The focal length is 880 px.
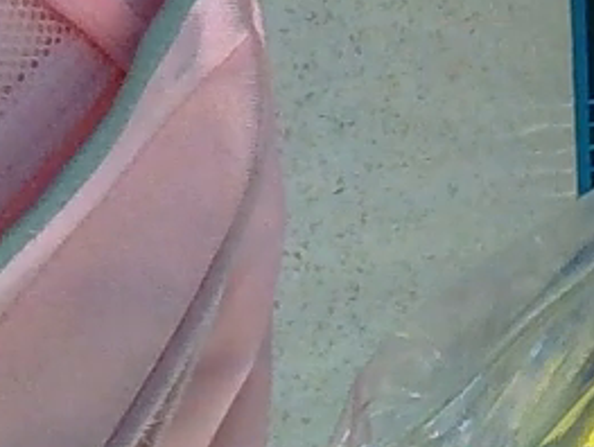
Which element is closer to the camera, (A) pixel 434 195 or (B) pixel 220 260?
(B) pixel 220 260

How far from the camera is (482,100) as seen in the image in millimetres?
523

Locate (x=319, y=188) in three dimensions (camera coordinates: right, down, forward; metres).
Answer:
(0.011, -0.015, 0.391)

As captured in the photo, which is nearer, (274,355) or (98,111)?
(98,111)

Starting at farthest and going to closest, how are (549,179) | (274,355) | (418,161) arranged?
(549,179), (418,161), (274,355)

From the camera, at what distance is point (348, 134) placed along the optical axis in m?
0.410

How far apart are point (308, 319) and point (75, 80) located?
23.0cm

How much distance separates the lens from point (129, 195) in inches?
7.03

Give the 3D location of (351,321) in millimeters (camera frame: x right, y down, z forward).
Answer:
(26, 45, 407)

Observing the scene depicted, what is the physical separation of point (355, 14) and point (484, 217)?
165 millimetres

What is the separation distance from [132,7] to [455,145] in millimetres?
341

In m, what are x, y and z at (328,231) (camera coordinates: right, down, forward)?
(0.015, 0.004, 0.395)

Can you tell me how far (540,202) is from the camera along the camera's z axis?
59.4 cm

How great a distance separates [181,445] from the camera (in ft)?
0.724

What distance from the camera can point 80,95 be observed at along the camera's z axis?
0.555 ft

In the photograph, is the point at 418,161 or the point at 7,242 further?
the point at 418,161

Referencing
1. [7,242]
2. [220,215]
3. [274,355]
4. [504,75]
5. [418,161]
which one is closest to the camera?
[7,242]

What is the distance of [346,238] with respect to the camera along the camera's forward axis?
0.406m

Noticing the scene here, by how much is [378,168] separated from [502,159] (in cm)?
14.7

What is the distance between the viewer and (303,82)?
38.4 centimetres

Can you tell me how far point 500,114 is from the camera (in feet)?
1.783

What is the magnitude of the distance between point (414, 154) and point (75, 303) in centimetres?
31.0

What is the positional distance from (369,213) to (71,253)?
266 millimetres
